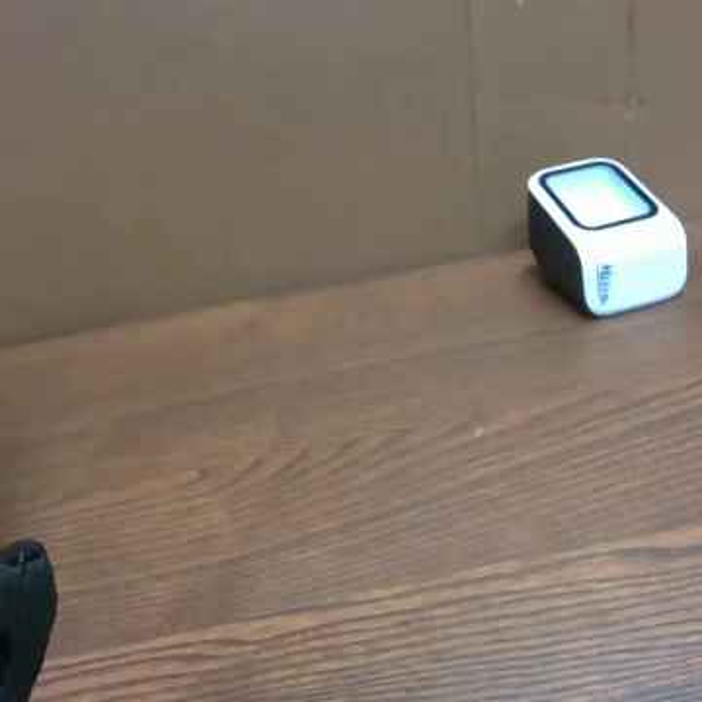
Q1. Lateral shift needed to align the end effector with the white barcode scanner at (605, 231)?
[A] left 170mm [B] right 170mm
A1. [B]

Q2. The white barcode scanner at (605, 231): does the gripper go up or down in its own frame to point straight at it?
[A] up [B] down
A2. [B]

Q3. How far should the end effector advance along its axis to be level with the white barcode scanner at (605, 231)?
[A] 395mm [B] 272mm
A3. [A]

